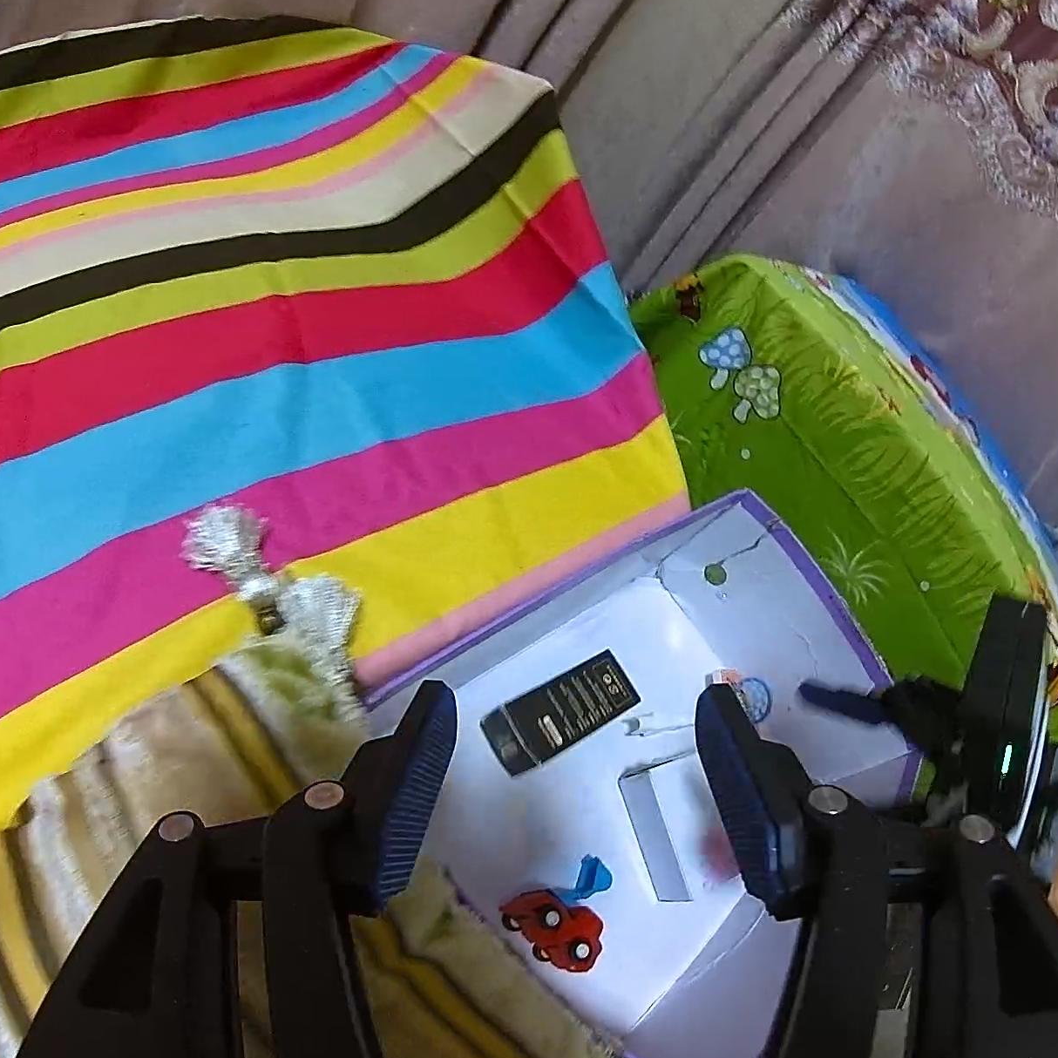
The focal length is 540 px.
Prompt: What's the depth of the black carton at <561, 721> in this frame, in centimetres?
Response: Roughly 27.9 centimetres.

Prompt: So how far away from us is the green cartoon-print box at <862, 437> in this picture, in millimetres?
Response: The depth is 432 millimetres.

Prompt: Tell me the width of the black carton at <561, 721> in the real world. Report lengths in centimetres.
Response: It measures about 3.7 centimetres.

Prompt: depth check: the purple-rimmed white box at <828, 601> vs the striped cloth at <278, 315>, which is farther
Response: The more distant is the purple-rimmed white box.

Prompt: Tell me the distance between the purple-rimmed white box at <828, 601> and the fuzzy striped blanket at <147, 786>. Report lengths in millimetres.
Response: Looks like 379 millimetres.

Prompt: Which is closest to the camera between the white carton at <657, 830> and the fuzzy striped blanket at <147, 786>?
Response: Going with the fuzzy striped blanket.

